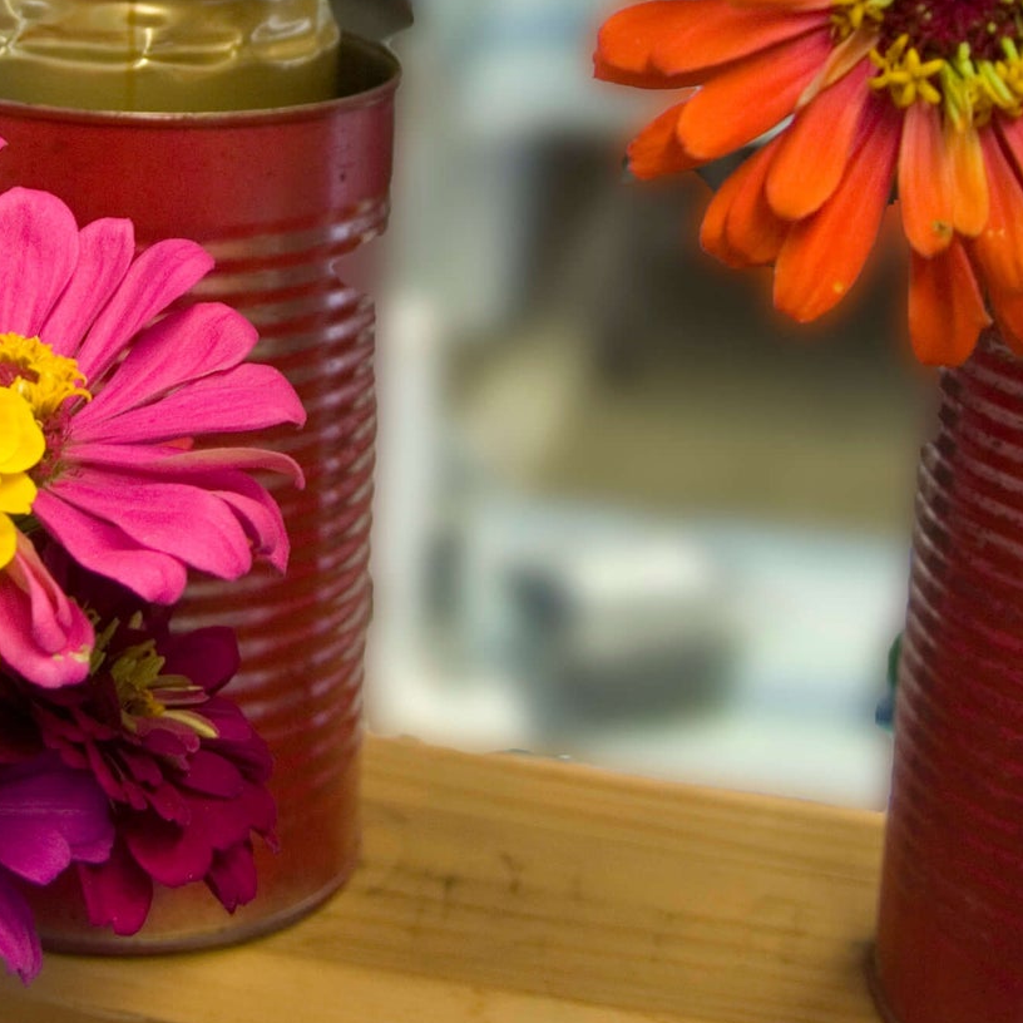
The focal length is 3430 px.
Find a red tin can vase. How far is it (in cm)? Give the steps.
Position in the image: (326, 344)
Opposite edges: (226, 118), (299, 912)
Size in pixels = √((299 - 226)² + (912 - 118)²) = 797 px
Real size ≈ 16.8 cm
Depth = focal length · real size / size in pixels = 3430 · 16.8 / 797 = 72.3 cm
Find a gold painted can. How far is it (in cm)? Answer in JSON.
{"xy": [142, 43], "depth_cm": 70.6}
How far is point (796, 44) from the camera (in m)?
0.555
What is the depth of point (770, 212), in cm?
55.1
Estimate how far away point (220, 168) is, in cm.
69.6
